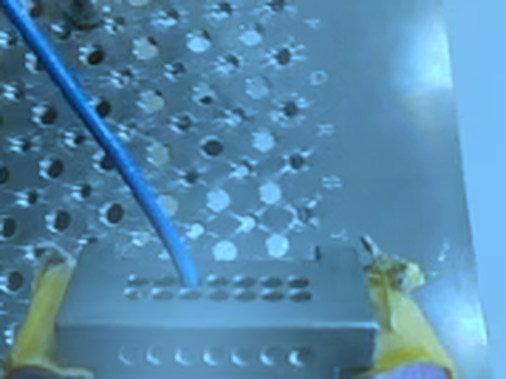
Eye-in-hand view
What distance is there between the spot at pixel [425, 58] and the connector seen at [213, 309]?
24.9 centimeters
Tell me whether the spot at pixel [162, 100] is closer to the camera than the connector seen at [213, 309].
no
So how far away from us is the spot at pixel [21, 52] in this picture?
33.3 centimeters
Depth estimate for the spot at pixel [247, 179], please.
32.7 centimeters
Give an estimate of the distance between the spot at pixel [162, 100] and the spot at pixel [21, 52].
5.8 centimeters
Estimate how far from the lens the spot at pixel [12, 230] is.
32.4 centimeters
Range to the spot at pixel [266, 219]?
32.6 centimeters
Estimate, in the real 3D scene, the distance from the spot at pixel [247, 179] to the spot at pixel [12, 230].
9.2 centimeters
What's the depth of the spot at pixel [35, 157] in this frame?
32.5 centimeters
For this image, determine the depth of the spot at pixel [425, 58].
34.0 centimeters
